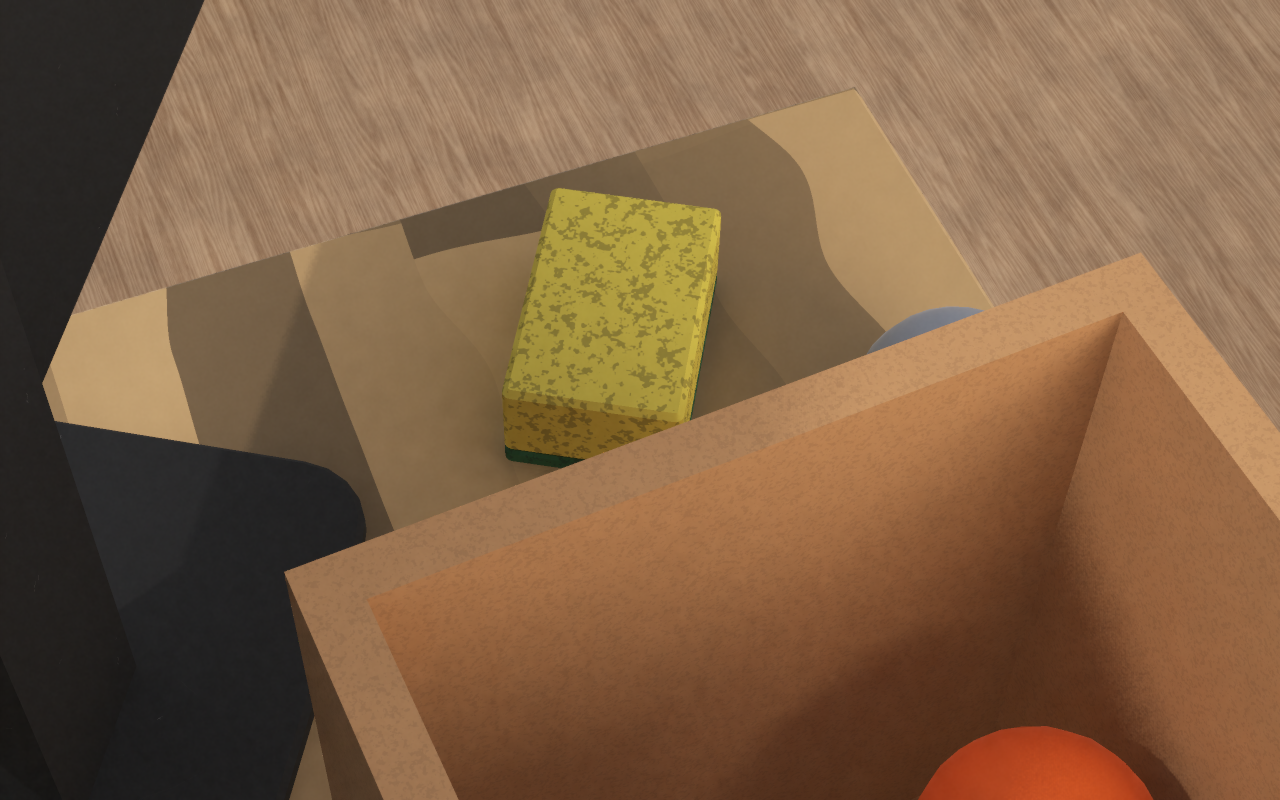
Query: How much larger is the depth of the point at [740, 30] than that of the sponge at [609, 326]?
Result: 128.6 cm more distance.
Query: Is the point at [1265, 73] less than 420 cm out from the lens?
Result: yes
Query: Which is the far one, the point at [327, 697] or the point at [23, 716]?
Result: Farther: the point at [23, 716]
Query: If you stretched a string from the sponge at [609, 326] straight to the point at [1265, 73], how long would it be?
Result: That's roughly 141.0 cm.
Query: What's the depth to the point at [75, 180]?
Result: It's 63.1 cm away.
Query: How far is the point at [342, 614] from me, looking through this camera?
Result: Roughly 43.8 cm.
